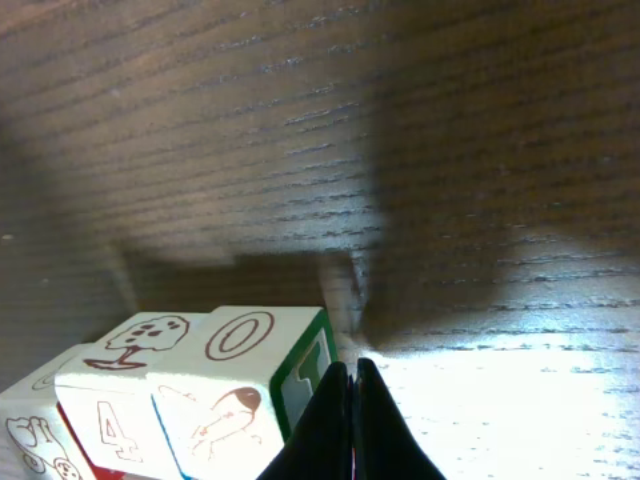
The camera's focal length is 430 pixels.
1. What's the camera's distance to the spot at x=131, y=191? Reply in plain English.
11.4 centimetres from the camera.
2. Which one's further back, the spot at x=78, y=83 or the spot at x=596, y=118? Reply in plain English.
The spot at x=78, y=83 is the farther one.
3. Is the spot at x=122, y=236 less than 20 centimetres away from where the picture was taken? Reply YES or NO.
YES
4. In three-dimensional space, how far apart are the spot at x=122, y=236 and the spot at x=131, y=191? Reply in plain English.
roughly 1.5 centimetres
